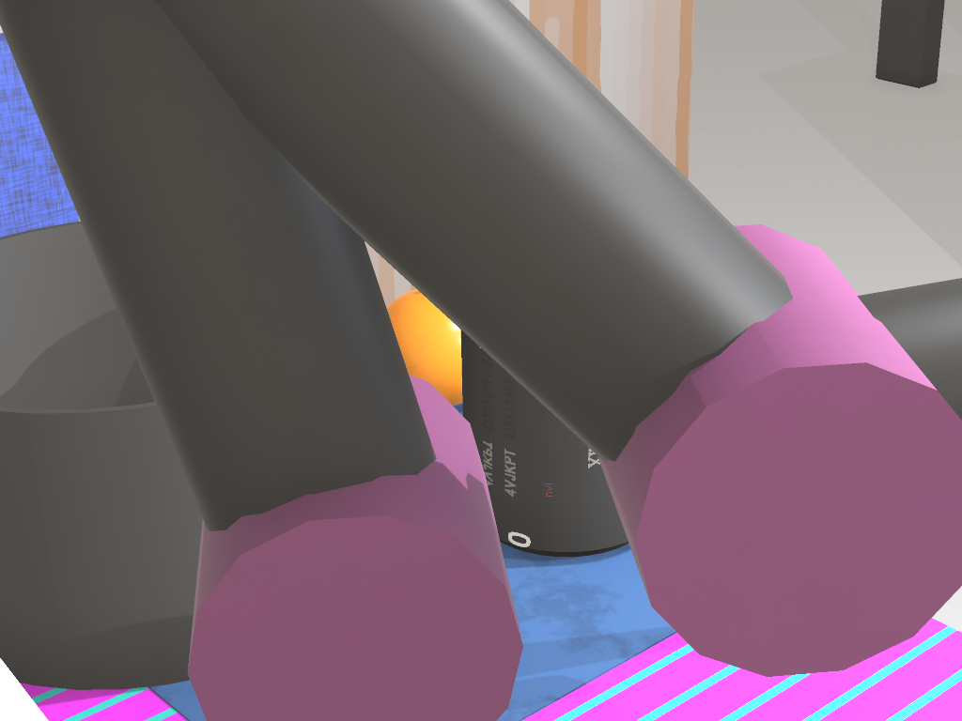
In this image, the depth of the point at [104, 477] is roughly 57 centimetres.
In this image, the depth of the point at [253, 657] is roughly 41 centimetres.
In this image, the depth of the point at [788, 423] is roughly 37 centimetres.
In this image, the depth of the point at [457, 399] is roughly 80 centimetres.
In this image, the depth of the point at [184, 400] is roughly 41 centimetres.
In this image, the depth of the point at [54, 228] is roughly 73 centimetres.
